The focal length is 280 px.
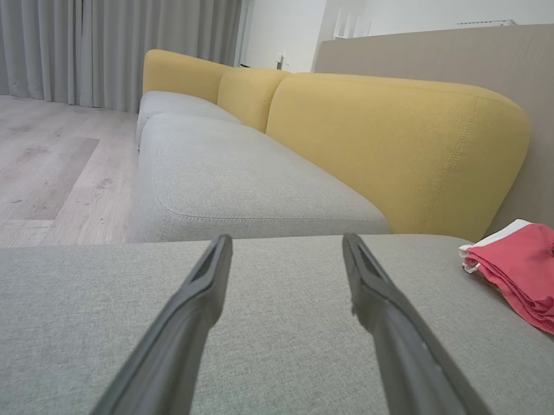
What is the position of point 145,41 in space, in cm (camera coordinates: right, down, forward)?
(-131.5, -167.2, 289.3)

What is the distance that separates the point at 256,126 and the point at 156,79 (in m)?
1.294

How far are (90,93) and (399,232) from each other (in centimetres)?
330.2

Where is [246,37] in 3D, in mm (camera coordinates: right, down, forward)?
(-300, -1694, 2873)

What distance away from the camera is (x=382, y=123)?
80.6 centimetres

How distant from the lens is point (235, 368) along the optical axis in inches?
7.01

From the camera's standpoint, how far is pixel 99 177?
1349mm

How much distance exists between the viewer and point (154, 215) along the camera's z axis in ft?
1.641

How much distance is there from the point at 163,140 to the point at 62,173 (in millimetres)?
789

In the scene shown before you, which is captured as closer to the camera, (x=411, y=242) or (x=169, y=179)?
(x=411, y=242)

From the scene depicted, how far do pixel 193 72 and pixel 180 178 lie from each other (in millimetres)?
2161

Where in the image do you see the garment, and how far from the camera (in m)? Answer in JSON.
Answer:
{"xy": [532, 283], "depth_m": 0.315}

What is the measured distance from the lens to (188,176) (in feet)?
1.929

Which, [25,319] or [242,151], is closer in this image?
[25,319]

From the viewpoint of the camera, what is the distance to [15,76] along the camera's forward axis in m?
2.603

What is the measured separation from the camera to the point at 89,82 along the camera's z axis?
283.4 centimetres

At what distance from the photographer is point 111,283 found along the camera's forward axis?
234 millimetres

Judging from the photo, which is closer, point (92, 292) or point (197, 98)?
point (92, 292)
